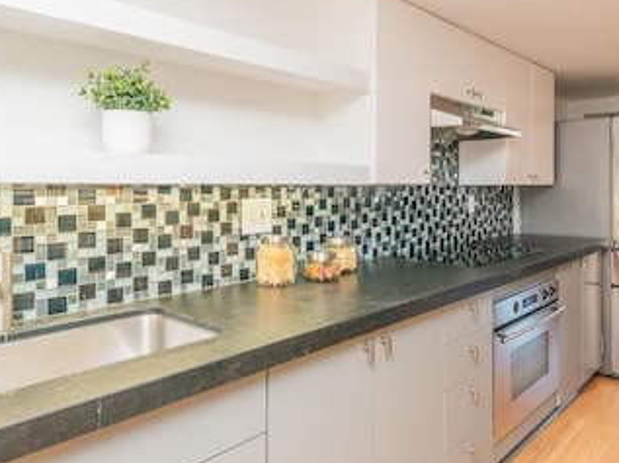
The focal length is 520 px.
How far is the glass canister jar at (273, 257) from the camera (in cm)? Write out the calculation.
Opposite edges: (275, 235), (275, 286)
Actual size ≈ 18.4 cm
Apparent size = 286 - 235 = 51 px
Depth = focal length * actual size / apparent size = 520 * 18.4 / 51 = 187.6 cm
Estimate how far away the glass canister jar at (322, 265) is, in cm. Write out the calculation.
Opposite edges: (304, 266), (340, 266)
Actual size ≈ 13.7 cm
Apparent size = 340 - 304 = 36 px
Depth = focal length * actual size / apparent size = 520 * 13.7 / 36 = 197.9 cm
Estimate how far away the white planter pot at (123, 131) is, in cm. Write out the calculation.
Opposite edges: (100, 131), (152, 131)
Actual size ≈ 14.1 cm
Apparent size = 152 - 100 = 52 px
Depth = focal length * actual size / apparent size = 520 * 14.1 / 52 = 141.0 cm
